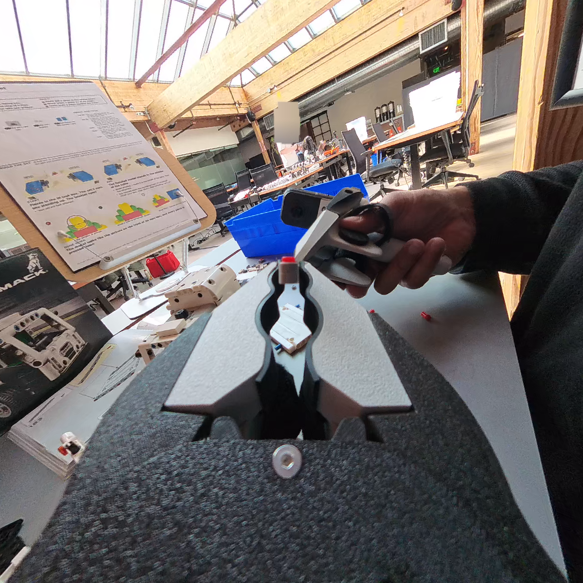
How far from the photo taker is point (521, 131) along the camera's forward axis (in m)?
0.592

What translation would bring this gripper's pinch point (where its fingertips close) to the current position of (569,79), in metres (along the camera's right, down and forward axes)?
(0.472, -0.346, 0.263)

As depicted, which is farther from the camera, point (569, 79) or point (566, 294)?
point (569, 79)

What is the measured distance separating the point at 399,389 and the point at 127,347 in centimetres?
42.3

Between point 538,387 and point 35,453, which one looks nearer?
point 538,387

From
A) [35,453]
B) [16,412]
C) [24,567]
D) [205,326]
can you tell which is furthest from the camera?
[16,412]

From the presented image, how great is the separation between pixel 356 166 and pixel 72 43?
6.125 metres

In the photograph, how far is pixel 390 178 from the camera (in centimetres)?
332.2

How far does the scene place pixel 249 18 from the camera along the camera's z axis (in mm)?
4342

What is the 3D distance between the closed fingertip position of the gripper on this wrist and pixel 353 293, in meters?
0.095

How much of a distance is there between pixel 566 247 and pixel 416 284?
0.349 ft

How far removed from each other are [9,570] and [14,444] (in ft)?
0.589

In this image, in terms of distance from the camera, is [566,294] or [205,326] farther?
[566,294]

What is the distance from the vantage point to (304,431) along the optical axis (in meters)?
0.191

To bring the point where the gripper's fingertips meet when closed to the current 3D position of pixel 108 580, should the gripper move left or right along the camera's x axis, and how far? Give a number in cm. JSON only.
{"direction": "left", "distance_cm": 2.7}

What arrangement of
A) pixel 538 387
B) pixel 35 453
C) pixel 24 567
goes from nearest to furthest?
pixel 24 567 < pixel 538 387 < pixel 35 453

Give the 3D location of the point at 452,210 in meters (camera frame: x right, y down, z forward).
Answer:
(0.161, -0.081, 0.245)

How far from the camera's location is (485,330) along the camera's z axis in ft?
0.710

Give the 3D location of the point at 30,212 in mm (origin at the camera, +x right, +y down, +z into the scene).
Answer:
(-461, -140, 432)

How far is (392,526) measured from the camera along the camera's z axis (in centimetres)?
4.2

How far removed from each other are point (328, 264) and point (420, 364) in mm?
155

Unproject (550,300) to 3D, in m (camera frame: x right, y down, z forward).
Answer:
(0.192, 0.007, 0.181)

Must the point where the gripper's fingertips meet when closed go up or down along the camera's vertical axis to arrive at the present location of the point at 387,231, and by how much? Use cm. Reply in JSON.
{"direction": "up", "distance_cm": 3.8}

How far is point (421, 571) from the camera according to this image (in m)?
0.037

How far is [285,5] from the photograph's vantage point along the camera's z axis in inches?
159.51

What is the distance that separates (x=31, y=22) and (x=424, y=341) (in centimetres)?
756.0

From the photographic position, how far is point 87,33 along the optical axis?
4.654 meters
